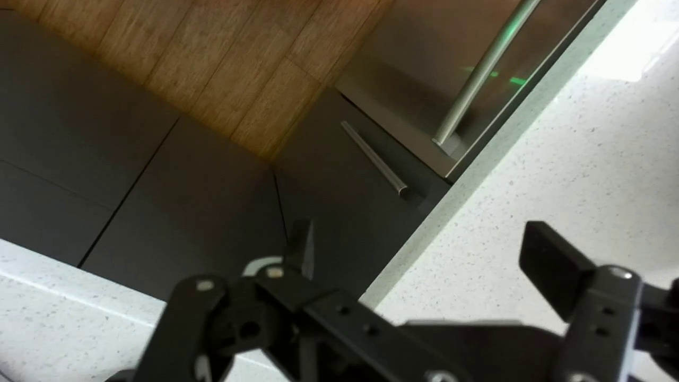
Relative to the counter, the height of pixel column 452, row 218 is 0 cm.
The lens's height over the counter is 31 cm.
